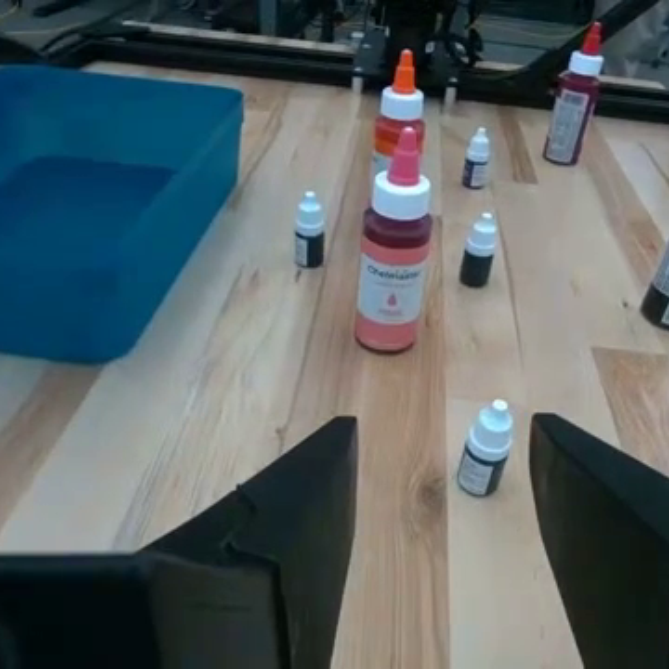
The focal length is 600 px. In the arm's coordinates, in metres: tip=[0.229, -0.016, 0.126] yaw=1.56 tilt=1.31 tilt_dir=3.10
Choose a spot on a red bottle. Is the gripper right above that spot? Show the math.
Red bottle: pixel (391, 262)
Going straight down, the gripper lands: below the image
Error right in the image ≈ -0.006 m
Error up in the image ≈ 0.190 m
Image right, in the arm's axes = (cos(yaw), sin(yaw)) = (cos(1.56), sin(1.56)) = (0.011, 1.000)
Image up, in the arm's axes = (-sin(yaw), cos(yaw)) = (-1.000, 0.011)
Move = error right × image right + error up × image up = -0.006 × (0.011, 1.000) + 0.190 × (-1.000, 0.011) = (-0.190, -0.004) m
New position = tip + move = (0.229, -0.016) + (-0.190, -0.004) = (0.039, -0.020) m
Length of the move = √((-0.190)² + (-0.004)²) = 0.190 m
Lined up (within 0.02 m)? 0.190 ≥ 0.02, so no
